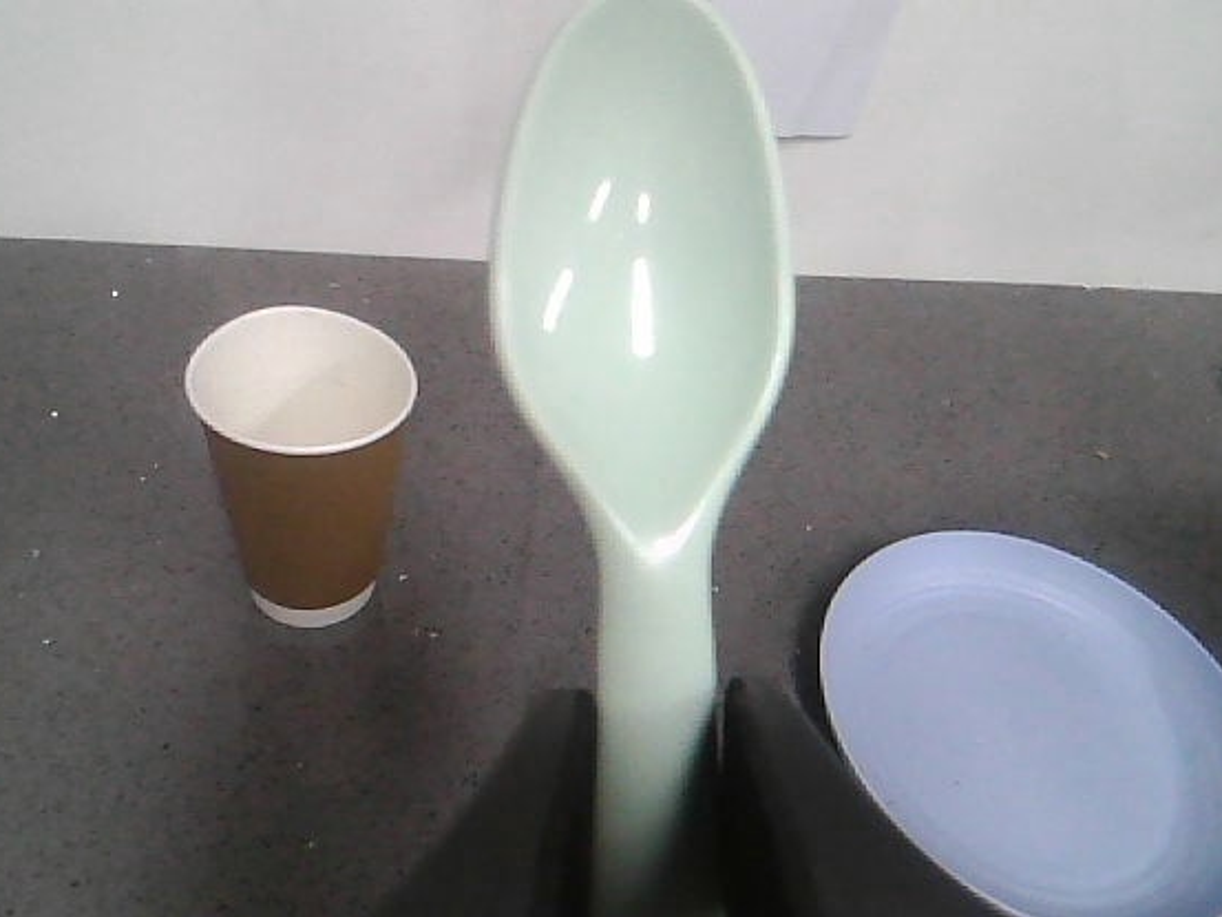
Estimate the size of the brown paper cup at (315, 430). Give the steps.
True span ≈ 13.9 cm
Endpoints: (276, 307), (369, 595)
Span in the image = √((369 - 276)² + (595 - 307)²) = 303 px
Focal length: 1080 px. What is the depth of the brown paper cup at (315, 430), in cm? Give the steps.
Depth = focal length · true span / span in the image = 1080 · 13.9 / 303 = 49.5 cm
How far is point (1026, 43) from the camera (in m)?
0.71
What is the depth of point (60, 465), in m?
0.55
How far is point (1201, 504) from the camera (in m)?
0.70
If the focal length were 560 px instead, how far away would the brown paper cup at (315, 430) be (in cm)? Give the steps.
Depth = focal length · true span / span in the image = 560 · 13.9 / 303 = 25.7 cm
